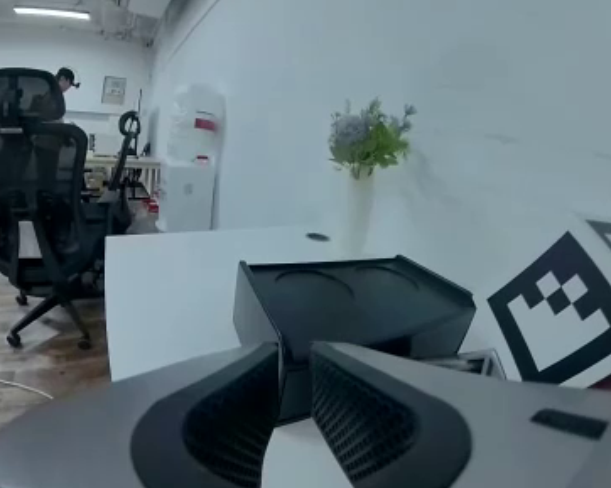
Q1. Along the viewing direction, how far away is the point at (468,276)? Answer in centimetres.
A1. 49.1 cm

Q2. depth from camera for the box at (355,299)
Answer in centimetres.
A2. 24.9 cm

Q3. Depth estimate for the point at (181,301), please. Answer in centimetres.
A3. 30.7 cm

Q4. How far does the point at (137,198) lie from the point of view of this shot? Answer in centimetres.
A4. 350.1 cm

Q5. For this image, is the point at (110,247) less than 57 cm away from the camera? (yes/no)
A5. yes

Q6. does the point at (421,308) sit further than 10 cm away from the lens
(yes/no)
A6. yes

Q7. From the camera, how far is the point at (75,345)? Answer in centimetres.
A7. 93.0 cm

